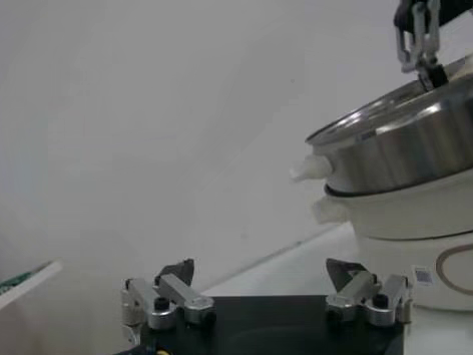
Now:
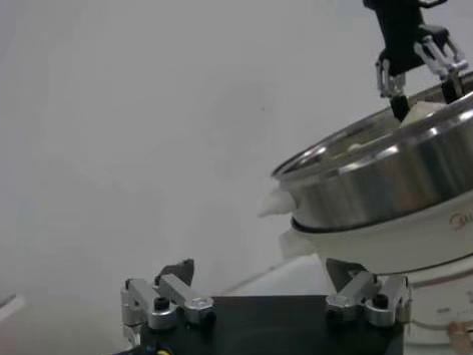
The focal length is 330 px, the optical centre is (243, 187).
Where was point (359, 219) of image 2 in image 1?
[397, 181]
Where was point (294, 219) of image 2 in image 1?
[327, 185]
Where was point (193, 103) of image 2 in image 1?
[221, 77]
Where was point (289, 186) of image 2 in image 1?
[323, 150]
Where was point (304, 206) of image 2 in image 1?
[339, 169]
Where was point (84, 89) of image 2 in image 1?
[114, 65]
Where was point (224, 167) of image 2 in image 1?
[252, 142]
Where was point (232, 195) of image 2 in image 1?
[261, 169]
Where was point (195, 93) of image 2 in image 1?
[223, 67]
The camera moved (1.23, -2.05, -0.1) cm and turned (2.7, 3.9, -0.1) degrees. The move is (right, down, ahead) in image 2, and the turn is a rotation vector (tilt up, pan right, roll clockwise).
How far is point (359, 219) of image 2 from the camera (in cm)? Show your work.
In image 1: (397, 181)
Lens distortion: small
Corrected for the turn = (397, 181) rotated by (-2.7, -3.9, 0.1) degrees = (370, 197)
Disparity in y = 197 − 219 = -22 px
Pixels from centre = 197 − 187 = 10 px
Depth = (focal length × move down − pixels from centre × move ahead) ÷ disparity = (330 × (-2.05) − 10 × (-0.1)) ÷ (-22) = (-676.5 − (-1)) ÷ (-22) = -675.5 ÷ (-22) = 30.7 cm
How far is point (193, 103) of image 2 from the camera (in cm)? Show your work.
In image 1: (221, 77)
Lens distortion: small
Corrected for the turn = (221, 77) rotated by (-2.7, -3.9, 0.1) degrees = (199, 93)
Disparity in y = 93 − 103 = -10 px
Pixels from centre = 93 − 187 = -94 px
Depth = (focal length × move down − pixels from centre × move ahead) ÷ disparity = (330 × (-2.05) − (-94) × (-0.1)) ÷ (-10) = (-676.5 − 9.4) ÷ (-10) = -685.9 ÷ (-10) = 68.6 cm
